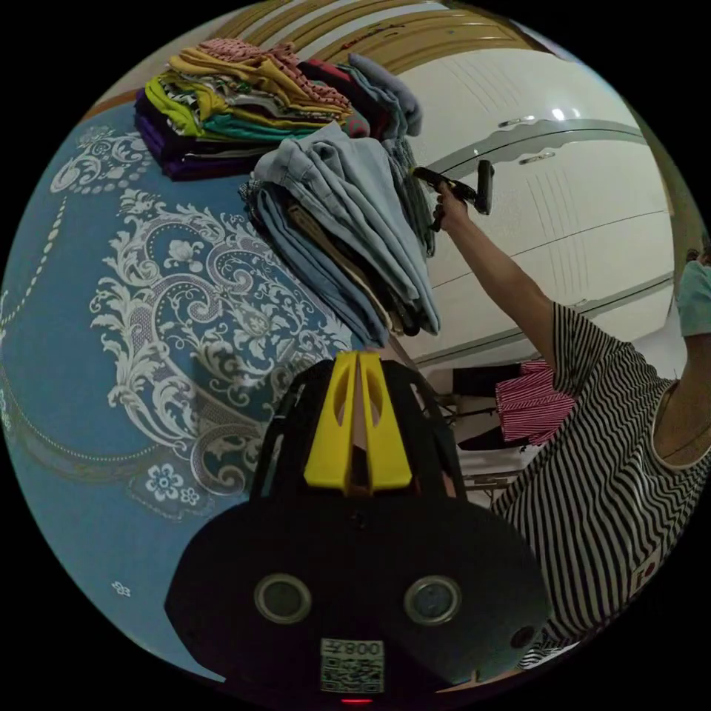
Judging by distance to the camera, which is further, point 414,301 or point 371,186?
point 414,301

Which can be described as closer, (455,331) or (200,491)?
(200,491)

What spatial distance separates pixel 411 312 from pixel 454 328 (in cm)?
143.7

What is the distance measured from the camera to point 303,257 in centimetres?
33.9

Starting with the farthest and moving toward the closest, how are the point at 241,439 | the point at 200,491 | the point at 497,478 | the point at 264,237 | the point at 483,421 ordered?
the point at 483,421 > the point at 497,478 > the point at 264,237 > the point at 241,439 > the point at 200,491

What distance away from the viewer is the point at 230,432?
21.5 cm

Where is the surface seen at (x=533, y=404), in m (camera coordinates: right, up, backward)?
(1.266, -0.300, -1.170)

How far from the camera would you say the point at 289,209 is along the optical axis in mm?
286

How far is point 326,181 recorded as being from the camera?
0.22m

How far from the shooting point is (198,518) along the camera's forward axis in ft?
0.48

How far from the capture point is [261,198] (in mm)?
266

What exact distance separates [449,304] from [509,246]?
62.5 cm

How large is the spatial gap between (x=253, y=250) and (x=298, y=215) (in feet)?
0.33

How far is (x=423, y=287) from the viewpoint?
34.9 centimetres

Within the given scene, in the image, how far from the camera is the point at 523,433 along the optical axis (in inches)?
48.51

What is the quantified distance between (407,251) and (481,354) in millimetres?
1699

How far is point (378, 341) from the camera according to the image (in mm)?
460

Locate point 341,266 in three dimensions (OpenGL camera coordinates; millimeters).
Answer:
(-29, 170, -343)

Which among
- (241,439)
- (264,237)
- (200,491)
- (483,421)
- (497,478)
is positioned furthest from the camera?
(483,421)

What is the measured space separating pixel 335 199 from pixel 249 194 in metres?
0.22

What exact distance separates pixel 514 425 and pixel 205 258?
72.14 inches

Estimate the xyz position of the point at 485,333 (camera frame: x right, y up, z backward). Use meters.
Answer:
(1.079, 0.250, -1.568)

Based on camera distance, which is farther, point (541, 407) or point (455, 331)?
point (455, 331)
